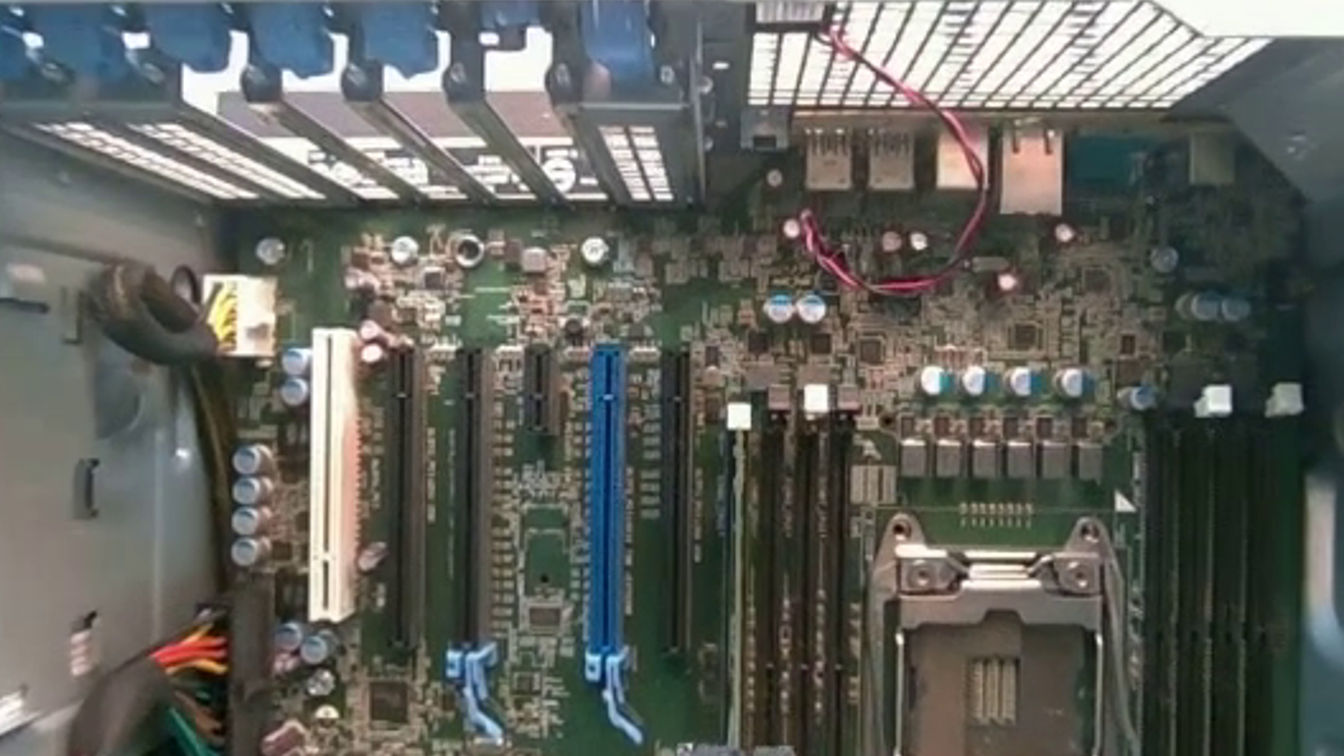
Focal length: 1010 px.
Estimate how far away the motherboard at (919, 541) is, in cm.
30.4
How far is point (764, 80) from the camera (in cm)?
24.6
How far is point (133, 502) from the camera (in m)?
0.270
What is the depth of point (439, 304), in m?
0.308
